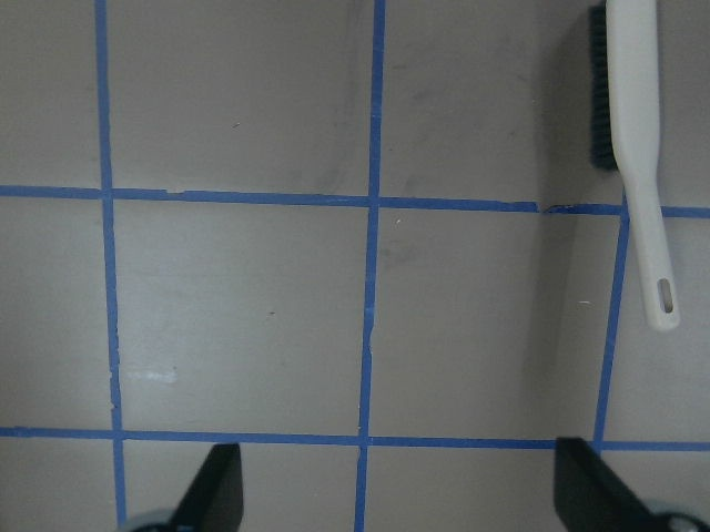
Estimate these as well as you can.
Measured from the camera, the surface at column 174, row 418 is 509 millimeters away.
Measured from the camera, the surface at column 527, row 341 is 504 millimeters away.
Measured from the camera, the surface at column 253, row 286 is 488 millimeters away.
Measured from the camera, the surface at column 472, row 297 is 495 millimeters away.
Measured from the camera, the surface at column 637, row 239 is 417 millimeters away.
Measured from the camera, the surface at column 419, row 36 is 454 millimeters away.
